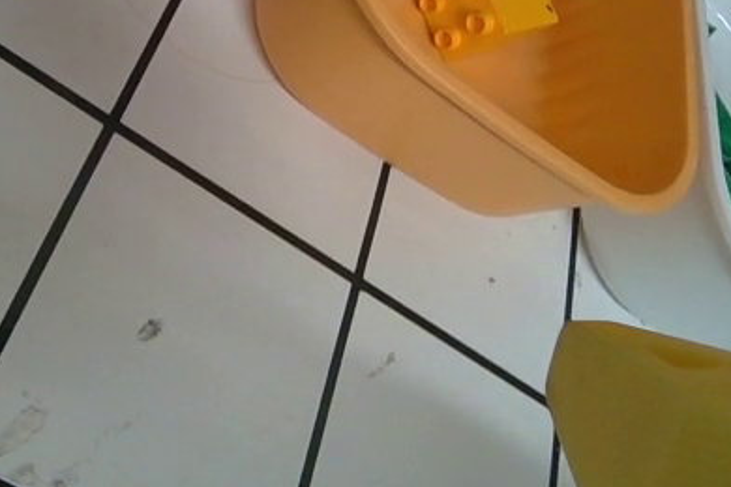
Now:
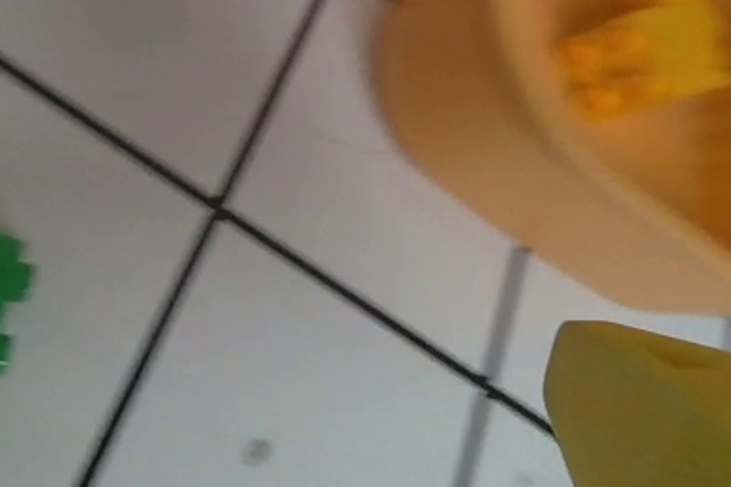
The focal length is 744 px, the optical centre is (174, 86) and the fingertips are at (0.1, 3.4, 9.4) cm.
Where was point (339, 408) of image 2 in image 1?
[224, 295]
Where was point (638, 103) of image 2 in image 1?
[480, 39]
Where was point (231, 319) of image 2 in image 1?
[126, 218]
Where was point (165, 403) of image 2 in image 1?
[67, 287]
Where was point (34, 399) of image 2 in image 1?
out of view
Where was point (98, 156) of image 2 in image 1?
[1, 76]
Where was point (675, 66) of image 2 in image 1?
[508, 6]
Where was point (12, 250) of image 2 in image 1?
out of view
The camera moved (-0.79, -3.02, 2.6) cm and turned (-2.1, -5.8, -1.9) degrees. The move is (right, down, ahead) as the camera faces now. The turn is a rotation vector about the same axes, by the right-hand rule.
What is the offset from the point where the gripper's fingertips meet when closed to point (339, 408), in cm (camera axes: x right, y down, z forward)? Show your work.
Same point in image 1: (224, 295)
Lens distortion: small
With the camera's turn undone = (224, 295) rotated by (2.1, 5.8, 1.9) degrees = (293, 271)
Parallax in y = 271 - 408 = -137 px
Pixels from centre = 271 - 86 = 185 px
Depth = (focal length * move down - pixels from centre * move ahead) / parallax = (744 * (-3.02) - 185 * 2.6) / (-137) = (-2246.88 - 481) / (-137) = -2727.88 / (-137) = 19.9 cm
Right of the camera = (x - centre x) * depth / focal length = (339 - 174) * 19.9 / 744 = 4.4 cm
Down from the camera = (y - centre y) * depth / focal length = (408 - 86) * 19.9 / 744 = 8.6 cm
Offset = (right, down, depth) - fingertips = (4.4, 8.6, 19.9) - (0.1, 3.4, 9.4) = (4.3, 5.2, 10.5) cm
Between the fingers? no
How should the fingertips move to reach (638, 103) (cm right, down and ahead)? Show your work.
Same point in image 1: (480, 39)
Lens distortion: small
With the camera's turn undone = (480, 39) rotated by (2.1, 5.8, 1.9) degrees = (575, 21)
Parallax in y = 21 - 103 = -82 px
Pixels from centre = 21 - 86 = -65 px
Depth = (focal length * move down - pixels from centre * move ahead) / parallax = (744 * (-3.02) - (-65) * 2.6) / (-82) = (-2246.88 - (-169)) / (-82) = -2077.88 / (-82) = 25.3 cm
Right of the camera ≈ 15.9 cm
Down from the camera ≈ 0.6 cm
Offset = (right, down, depth) - fingertips = (15.9, 0.6, 25.3) - (0.1, 3.4, 9.4) = (15.8, -2.8, 15.9) cm
Between the fingers? no
